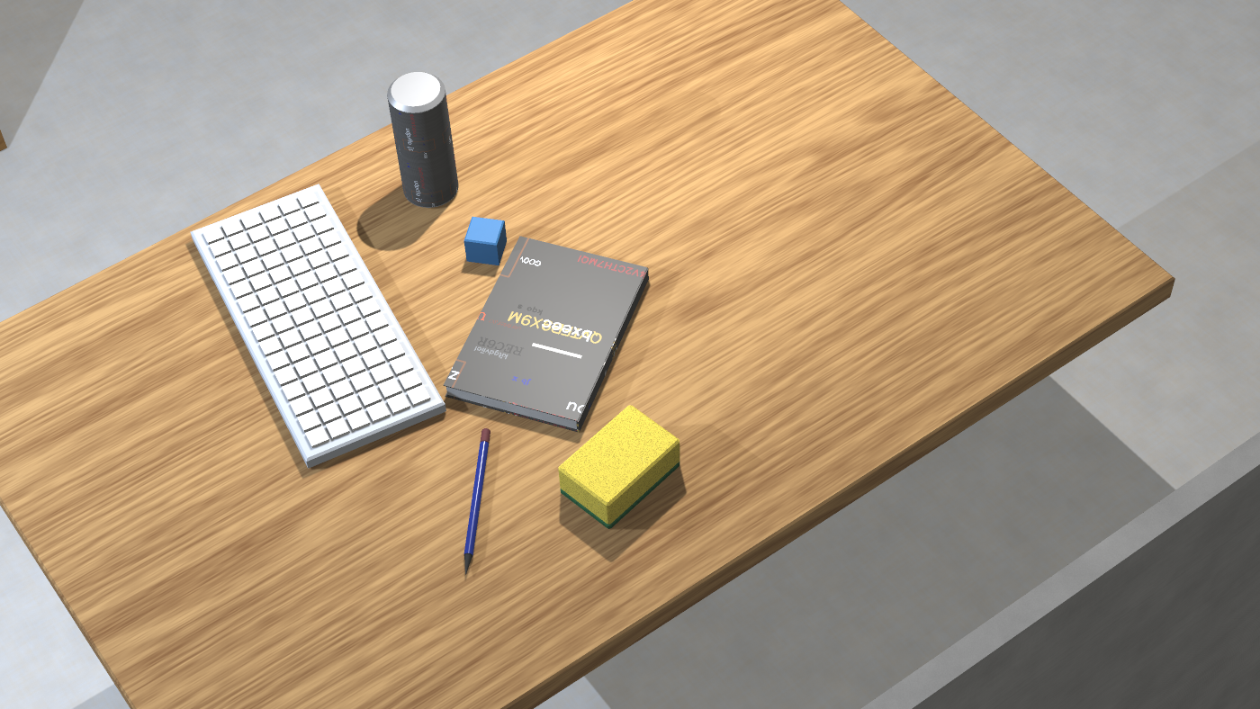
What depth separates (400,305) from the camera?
1.838 m

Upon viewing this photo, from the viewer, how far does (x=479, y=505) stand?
1.690 m

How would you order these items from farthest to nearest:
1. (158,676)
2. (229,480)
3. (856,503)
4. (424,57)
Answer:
(424,57), (856,503), (229,480), (158,676)

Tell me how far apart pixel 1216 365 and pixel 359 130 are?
126.6 centimetres

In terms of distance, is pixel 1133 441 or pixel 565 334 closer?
pixel 565 334

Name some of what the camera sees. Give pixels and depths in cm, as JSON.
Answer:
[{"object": "pen", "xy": [476, 498], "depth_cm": 169.2}, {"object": "sponge", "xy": [619, 466], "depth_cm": 167.2}]

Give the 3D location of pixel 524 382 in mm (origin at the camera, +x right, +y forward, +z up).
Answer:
(-93, 1756, -25)

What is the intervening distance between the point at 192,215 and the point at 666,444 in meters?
1.382

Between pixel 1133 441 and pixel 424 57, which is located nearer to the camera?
pixel 1133 441

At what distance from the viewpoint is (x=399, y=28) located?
10.182 ft

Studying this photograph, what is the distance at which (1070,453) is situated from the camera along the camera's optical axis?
256.5 cm

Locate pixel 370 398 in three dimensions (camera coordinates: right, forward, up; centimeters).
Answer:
(-22.7, 175.0, -3.8)

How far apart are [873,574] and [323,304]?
36.19 inches

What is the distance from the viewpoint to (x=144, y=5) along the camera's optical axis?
3153 mm

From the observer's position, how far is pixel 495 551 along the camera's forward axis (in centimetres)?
166.8

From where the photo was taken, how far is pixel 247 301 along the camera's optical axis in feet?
5.982

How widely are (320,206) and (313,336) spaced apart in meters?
0.158

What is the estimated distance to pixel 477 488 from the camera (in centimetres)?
169.8
